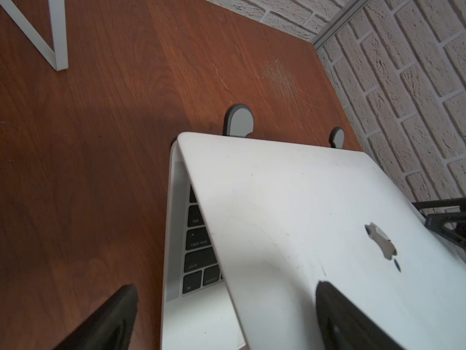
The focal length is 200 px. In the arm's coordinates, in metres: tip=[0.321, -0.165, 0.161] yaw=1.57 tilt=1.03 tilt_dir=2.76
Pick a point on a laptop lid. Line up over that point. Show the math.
Laptop lid: at (290, 201)
Where the gripper would land: (227, 290)
Offset right in the picture: about 0.050 m
Offset up in the picture: about 0.050 m
Picture right, in the arm's axes = (cos(yaw), sin(yaw)) = (cos(1.57), sin(1.57)) = (0.001, 1.000)
Picture up, in the arm's axes = (-sin(yaw), cos(yaw)) = (-1.000, 0.001)
Move = offset right * picture right + offset up * picture up = 0.050 * (0.001, 1.000) + 0.050 * (-1.000, 0.001) = (-0.050, 0.050) m
Goal = tip + move = (0.321, -0.165) + (-0.050, 0.050) = (0.271, -0.115) m
Distance to move = sqrt((-0.050)^2 + 0.050^2) = 0.071 m
Lined up to begin with (within 0.02 m)? 0.071 >= 0.02, so no
